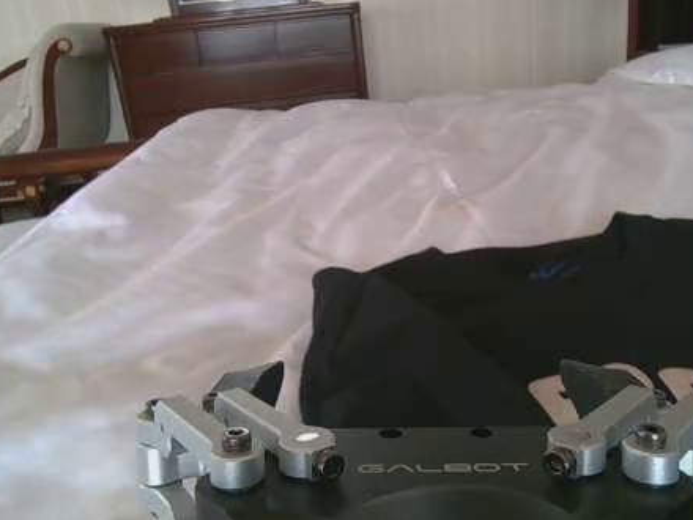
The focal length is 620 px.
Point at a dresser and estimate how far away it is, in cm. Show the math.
Pixel: (284, 57)
Edges: (118, 84), (361, 47)
Size in pixels = sqrt((361 - 118)^2 + (84 - 47)^2) = 246 px
True size: about 113.8 cm
Distance = focal length * true size / size in pixels = 620 * 113.8 / 246 = 286.8 cm
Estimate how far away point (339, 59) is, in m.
2.945
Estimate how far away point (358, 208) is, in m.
0.672
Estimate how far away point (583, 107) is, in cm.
114.7
